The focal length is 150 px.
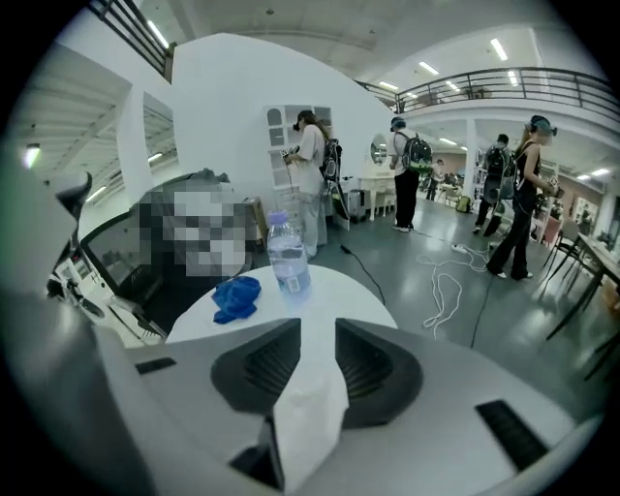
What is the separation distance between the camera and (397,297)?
3.396ft

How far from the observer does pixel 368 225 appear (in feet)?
7.533

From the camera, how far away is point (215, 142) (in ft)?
4.960

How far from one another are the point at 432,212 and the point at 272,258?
3.660 m

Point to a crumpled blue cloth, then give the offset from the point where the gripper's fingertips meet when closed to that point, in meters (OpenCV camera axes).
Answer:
[237,296], offset (-0.161, 0.056, 0.174)

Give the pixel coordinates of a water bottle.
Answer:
(288, 254)

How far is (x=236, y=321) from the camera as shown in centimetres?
26.7

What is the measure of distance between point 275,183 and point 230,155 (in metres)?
0.770

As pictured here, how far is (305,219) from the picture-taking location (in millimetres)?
1520

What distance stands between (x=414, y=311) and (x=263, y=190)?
90.42 inches

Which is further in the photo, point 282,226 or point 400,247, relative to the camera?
point 400,247

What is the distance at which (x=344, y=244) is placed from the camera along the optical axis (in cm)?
184.0

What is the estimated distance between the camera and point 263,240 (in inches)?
68.65

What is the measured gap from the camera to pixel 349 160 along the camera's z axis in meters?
2.218

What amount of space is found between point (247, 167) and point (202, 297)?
6.722ft

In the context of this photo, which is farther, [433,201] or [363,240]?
[433,201]

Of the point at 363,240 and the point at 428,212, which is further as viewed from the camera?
the point at 428,212

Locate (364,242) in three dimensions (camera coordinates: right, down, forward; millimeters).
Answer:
(629, -43, 1830)

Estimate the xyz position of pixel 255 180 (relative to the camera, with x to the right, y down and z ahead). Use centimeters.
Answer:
(-88.5, -95.1, 192.5)
